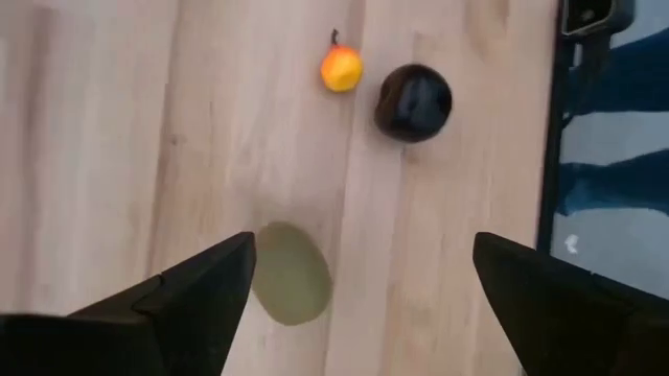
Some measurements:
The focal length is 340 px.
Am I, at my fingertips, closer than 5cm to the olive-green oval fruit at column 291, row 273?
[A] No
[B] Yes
A
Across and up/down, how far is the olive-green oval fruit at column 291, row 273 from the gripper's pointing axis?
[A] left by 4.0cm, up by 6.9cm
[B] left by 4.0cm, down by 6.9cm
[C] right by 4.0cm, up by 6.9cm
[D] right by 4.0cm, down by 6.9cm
B
